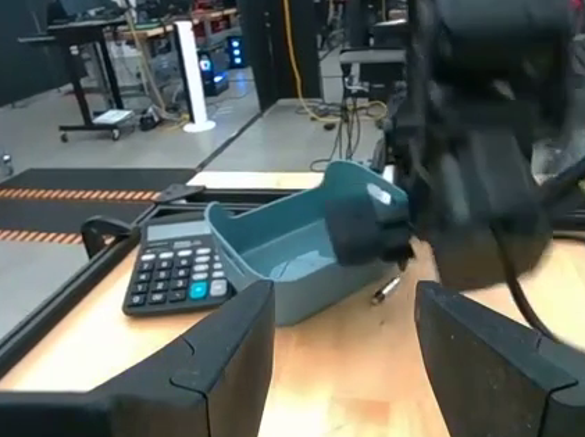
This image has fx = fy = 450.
How far must the jaws travel forward to reach the level of the teal bin @ (x=273, y=239)? No need to be exact. Answer in a sentence. Answer: Along the gripper's pointing direction, the teal bin @ (x=273, y=239) lies ahead of the fingertips by 16 inches.
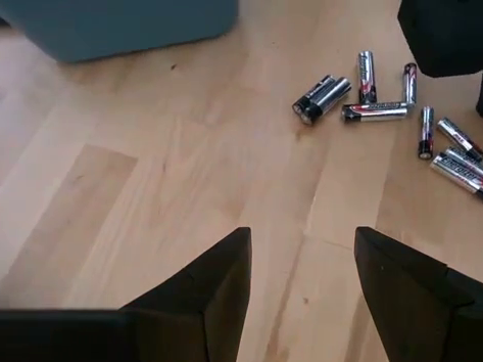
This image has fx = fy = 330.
How far must the jaws travel forward to reach the level of the slim dark cylindrical battery @ (x=426, y=142)? No need to be exact. Answer in a sentence. Answer: Along the gripper's pointing direction, the slim dark cylindrical battery @ (x=426, y=142) lies ahead of the fingertips by 6 inches.
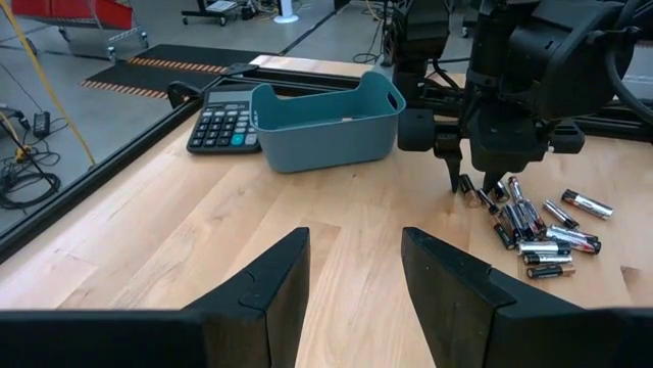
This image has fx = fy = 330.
How far must the jaws travel forward to reach the level of the slim dark cylindrical battery @ (x=554, y=270)? No need to be exact. Answer in a sentence. Answer: Along the gripper's pointing direction, the slim dark cylindrical battery @ (x=554, y=270) lies ahead of the fingertips by 7 inches.
